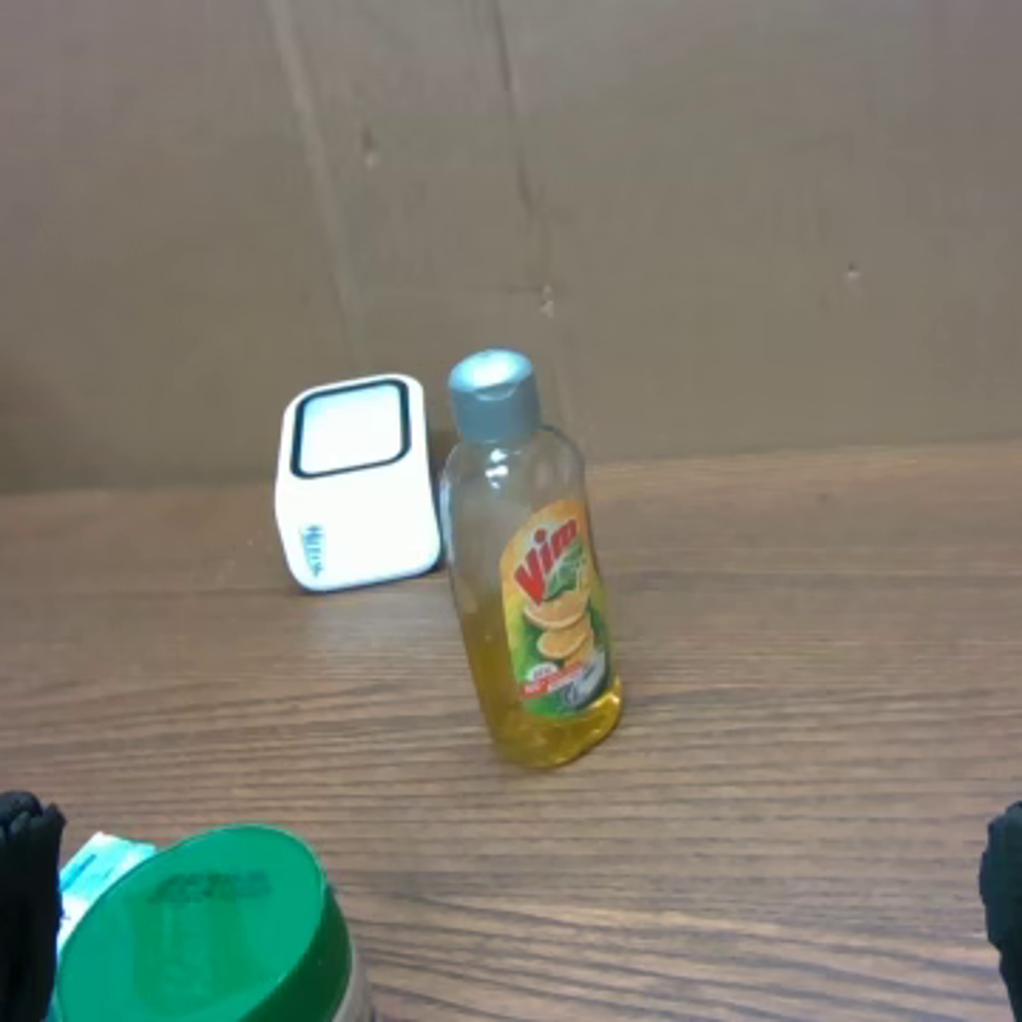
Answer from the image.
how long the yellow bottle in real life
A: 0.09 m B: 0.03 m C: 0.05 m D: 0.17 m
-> D: 0.17 m
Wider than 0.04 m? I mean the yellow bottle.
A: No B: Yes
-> B: Yes
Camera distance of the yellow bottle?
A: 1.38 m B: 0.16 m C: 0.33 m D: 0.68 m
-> C: 0.33 m
